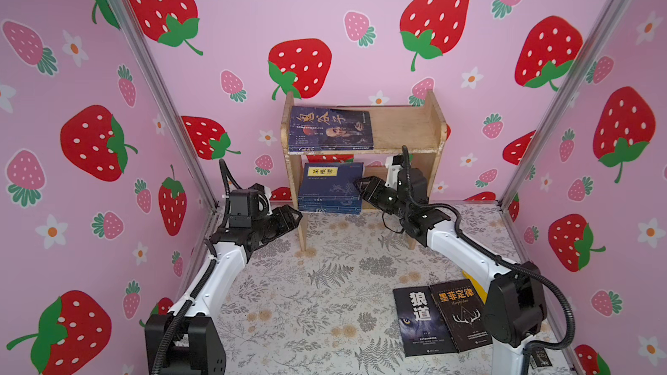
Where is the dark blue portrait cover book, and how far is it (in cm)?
(311, 128), 78.7 cm
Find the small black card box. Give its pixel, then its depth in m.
(542, 360), 0.834 m
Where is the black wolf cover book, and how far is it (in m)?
(424, 331), 0.886 m
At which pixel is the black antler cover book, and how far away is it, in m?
(456, 301), 0.944 m
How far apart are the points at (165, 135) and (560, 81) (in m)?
1.216
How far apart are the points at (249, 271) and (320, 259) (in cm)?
24.7
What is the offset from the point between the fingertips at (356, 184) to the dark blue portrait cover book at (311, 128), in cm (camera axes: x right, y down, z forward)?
-12.0, -13.0, -7.7
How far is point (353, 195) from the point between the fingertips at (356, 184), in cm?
3.3
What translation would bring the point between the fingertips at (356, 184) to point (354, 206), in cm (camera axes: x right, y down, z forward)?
-0.5, 6.0, 3.0
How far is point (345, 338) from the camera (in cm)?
89.2
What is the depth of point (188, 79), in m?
0.901
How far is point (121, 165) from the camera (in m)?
0.779
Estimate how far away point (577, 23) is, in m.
0.793
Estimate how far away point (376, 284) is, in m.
1.005
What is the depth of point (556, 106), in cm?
94.4
